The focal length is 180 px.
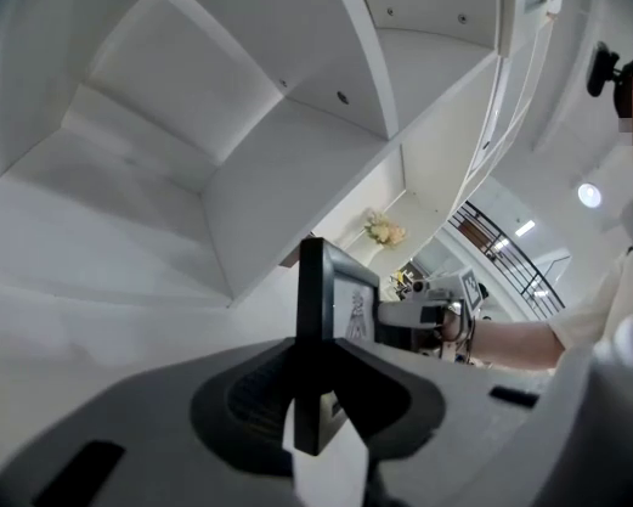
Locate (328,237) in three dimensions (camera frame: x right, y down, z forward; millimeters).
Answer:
(48, -63, 720)

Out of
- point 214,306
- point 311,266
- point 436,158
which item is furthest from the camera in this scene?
point 436,158

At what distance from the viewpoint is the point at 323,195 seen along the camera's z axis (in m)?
0.166

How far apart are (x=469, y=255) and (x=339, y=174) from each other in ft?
15.858

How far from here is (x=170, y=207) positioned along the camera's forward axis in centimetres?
20.9

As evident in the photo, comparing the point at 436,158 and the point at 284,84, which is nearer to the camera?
the point at 284,84

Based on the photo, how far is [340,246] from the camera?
2.758 feet

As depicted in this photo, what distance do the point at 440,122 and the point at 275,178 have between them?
1.377ft

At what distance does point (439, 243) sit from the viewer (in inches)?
158.23

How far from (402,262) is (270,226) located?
71.3 centimetres

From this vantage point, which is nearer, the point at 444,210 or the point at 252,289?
the point at 252,289

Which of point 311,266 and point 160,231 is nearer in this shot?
point 311,266

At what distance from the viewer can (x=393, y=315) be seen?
0.600 ft

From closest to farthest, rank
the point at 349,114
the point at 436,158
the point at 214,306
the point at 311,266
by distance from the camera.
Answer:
the point at 311,266
the point at 349,114
the point at 214,306
the point at 436,158

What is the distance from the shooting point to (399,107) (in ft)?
0.478

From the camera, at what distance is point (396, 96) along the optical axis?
0.487 feet

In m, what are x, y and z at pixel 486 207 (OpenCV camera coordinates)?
(4.169, -1.109, 3.428)

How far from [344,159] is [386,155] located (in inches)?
1.65

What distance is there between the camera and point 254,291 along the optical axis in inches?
10.23

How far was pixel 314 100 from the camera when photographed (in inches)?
7.21

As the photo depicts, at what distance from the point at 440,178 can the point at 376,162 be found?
51.2 cm

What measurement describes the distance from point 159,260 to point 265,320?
5.68 inches

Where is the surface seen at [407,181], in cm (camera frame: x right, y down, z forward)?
(40.2, -31.6, 72.4)
